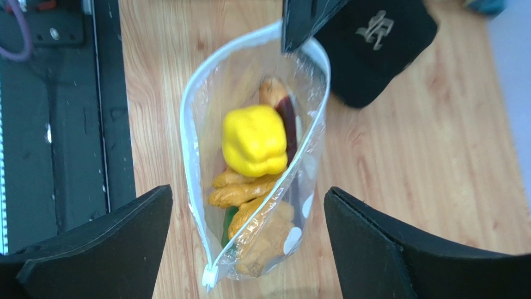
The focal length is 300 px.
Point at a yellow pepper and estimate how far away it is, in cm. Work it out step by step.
Pixel: (253, 140)
Edge pixels: (247, 106), (259, 176)
Size in pixels = sqrt((259 - 247)^2 + (176 - 106)^2) = 71 px
Physical size: about 7.4 cm
Depth = focal length * physical size / size in pixels = 300 * 7.4 / 71 = 31.3 cm
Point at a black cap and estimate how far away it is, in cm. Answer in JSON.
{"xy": [372, 35], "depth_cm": 45.8}
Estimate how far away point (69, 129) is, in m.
0.405
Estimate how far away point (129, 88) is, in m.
0.433
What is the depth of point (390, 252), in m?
0.079
